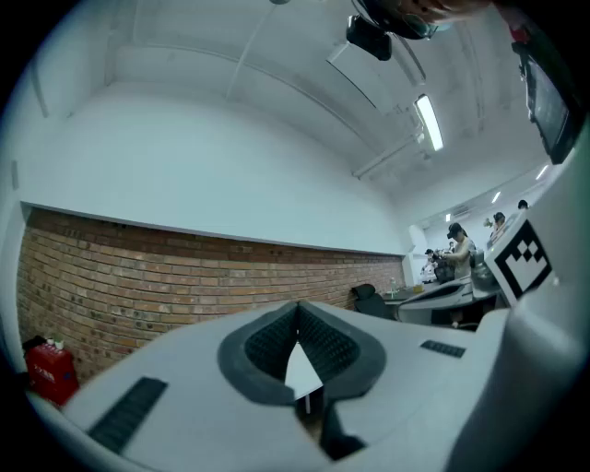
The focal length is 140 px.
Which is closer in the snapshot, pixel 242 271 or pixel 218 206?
pixel 218 206

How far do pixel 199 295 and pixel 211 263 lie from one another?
214 mm

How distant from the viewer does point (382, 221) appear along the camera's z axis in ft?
7.35

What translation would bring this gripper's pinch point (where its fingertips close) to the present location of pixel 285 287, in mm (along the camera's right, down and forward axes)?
(-81, 349, 927)

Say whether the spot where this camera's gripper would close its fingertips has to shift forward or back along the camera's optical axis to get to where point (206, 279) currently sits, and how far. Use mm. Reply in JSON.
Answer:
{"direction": "forward", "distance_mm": 648}

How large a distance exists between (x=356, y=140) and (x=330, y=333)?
2.55 meters

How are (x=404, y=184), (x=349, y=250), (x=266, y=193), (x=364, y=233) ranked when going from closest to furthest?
(x=266, y=193) < (x=349, y=250) < (x=364, y=233) < (x=404, y=184)

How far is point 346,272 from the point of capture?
1.48 m

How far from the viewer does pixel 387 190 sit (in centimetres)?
302.6

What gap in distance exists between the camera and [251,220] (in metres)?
0.90

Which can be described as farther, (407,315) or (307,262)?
(307,262)

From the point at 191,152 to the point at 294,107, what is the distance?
4.572 ft

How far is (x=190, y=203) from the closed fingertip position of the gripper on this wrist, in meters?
0.89

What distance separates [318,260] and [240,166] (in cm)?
105.9

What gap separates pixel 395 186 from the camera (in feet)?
9.46

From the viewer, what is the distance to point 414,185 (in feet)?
8.70

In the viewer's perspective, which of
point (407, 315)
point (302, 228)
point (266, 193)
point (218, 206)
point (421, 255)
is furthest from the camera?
point (421, 255)

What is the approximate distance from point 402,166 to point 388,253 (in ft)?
6.63

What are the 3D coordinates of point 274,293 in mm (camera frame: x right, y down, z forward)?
(-150, 430, 973)

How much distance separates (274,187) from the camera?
3.584 ft

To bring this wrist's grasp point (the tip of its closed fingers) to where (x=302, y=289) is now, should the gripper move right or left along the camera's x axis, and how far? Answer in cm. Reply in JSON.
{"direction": "right", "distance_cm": 5.9}

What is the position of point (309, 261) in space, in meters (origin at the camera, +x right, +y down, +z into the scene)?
(0.132, 0.237, 1.241)

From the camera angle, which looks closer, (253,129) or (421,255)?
(253,129)

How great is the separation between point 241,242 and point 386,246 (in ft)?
7.19

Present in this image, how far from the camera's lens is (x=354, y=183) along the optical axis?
6.613ft

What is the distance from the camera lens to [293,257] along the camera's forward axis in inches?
45.81

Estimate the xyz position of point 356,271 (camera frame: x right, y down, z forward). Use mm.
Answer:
(750, 443, 1590)
